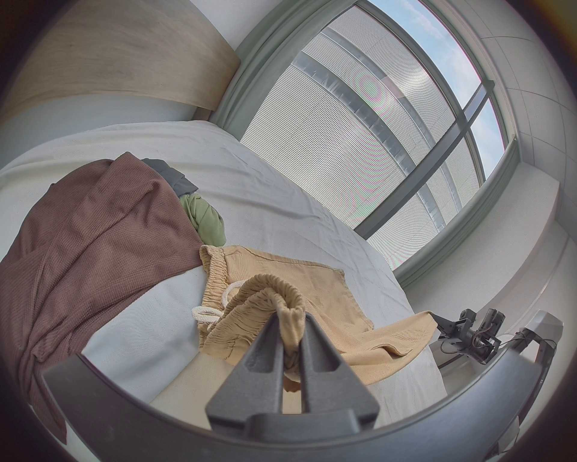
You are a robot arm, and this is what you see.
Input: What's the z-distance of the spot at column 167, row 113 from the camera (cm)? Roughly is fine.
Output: 50
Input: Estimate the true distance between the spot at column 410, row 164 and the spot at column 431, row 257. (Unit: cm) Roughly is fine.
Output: 107
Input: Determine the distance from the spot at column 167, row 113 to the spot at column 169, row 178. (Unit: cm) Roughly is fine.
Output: 64
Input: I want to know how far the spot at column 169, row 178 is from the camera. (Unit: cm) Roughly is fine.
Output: 23
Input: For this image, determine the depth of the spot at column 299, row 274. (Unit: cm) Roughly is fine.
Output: 39
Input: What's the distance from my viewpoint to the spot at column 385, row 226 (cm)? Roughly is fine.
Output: 135
